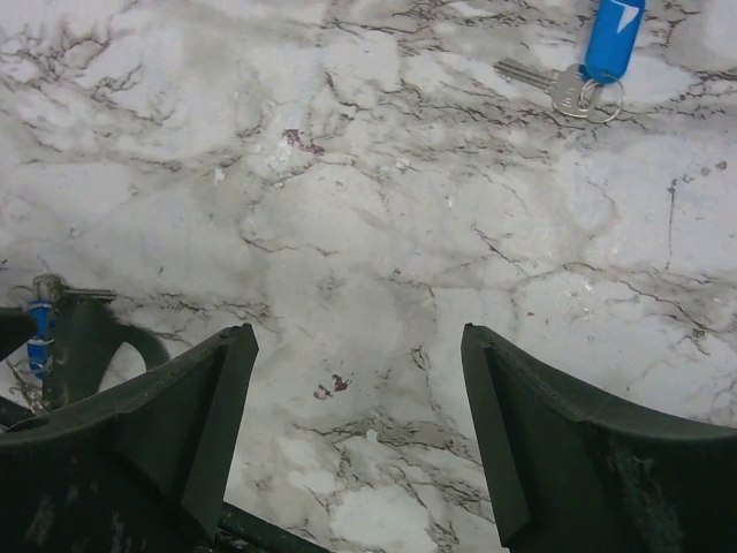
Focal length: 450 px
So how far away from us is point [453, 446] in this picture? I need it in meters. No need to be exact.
about 0.24 m

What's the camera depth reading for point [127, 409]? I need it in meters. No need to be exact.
about 0.08 m

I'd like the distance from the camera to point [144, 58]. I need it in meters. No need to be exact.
about 0.25 m

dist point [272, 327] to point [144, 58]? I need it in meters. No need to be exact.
about 0.17 m

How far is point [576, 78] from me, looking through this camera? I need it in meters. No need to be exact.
about 0.22 m

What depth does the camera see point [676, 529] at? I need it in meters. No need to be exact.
about 0.05 m

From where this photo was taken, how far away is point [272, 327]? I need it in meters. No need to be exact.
about 0.25 m

